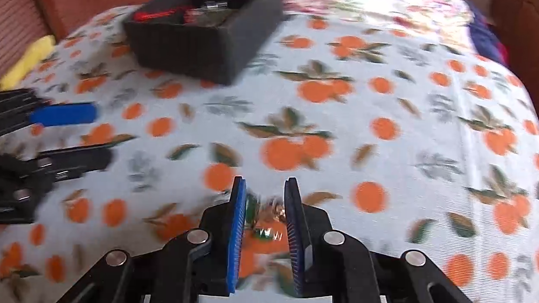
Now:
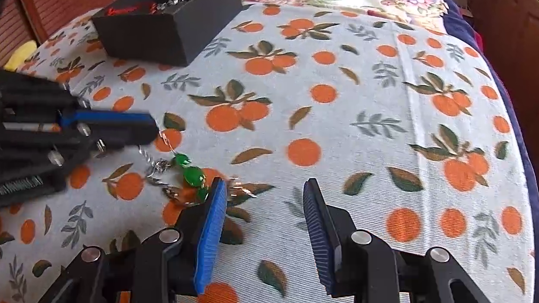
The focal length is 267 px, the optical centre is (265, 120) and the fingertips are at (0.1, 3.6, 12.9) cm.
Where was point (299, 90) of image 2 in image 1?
[359, 124]
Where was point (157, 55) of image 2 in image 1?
[196, 70]
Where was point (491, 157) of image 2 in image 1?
[532, 198]
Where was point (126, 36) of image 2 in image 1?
[162, 46]
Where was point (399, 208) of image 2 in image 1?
[456, 254]
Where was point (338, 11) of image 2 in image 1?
[384, 27]
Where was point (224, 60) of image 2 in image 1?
[274, 82]
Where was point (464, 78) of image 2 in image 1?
[509, 111]
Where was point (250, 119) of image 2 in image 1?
[312, 156]
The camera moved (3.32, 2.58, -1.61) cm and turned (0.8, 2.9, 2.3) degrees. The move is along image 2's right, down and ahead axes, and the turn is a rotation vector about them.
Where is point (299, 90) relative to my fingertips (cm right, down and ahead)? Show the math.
Match in image 1: (359, 124)
Lens distortion: too large to triangulate
Depth by eye ≈ 20.4 cm
Right of the camera = (x - centre x) × depth / focal length = (299 - 265) × 20.4 / 267 = 2.6 cm
Down from the camera = (y - centre y) × depth / focal length = (90 - 120) × 20.4 / 267 = -2.3 cm
Offset = (right, down, depth) - fingertips = (2.6, -2.3, 20.4) - (0.1, 3.6, 12.9) = (2.5, -5.9, 7.5) cm
Between the fingers? no
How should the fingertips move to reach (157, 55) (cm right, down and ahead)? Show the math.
Match in image 1: (196, 70)
Lens distortion: too large to triangulate
Depth by eye ≈ 24.0 cm
Right of the camera ≈ -10.6 cm
Down from the camera ≈ -6.4 cm
Offset = (right, down, depth) - fingertips = (-10.6, -6.4, 24.0) - (0.1, 3.6, 12.9) = (-10.7, -10.0, 11.1) cm
Between the fingers? no
